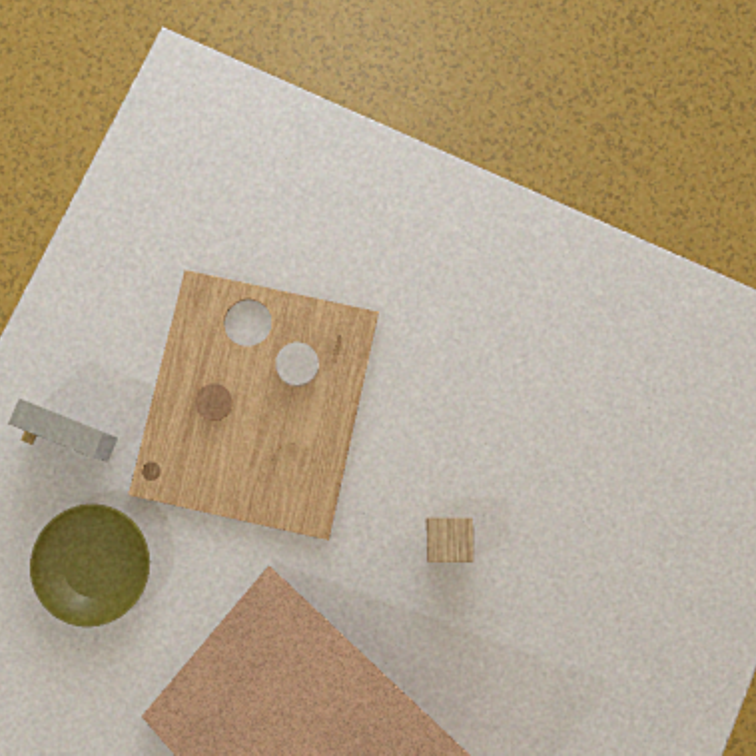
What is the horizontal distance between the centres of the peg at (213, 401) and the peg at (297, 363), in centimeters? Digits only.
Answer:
7.8
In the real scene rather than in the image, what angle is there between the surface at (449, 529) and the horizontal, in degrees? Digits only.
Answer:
1
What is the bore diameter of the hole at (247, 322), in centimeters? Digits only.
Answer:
4.2
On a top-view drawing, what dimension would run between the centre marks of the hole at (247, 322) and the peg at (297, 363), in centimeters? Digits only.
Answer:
5.8
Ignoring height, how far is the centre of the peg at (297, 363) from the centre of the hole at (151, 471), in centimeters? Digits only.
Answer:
15.3
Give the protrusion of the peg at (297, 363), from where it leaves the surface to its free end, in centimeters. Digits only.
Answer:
1.7
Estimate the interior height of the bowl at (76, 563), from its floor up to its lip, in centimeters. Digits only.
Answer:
2.1
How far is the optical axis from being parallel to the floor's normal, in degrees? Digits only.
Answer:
7
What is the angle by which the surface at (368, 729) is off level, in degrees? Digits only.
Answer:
28
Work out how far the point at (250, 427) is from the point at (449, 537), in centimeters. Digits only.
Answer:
19.3
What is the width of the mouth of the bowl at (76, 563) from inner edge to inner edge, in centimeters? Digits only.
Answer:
9.5
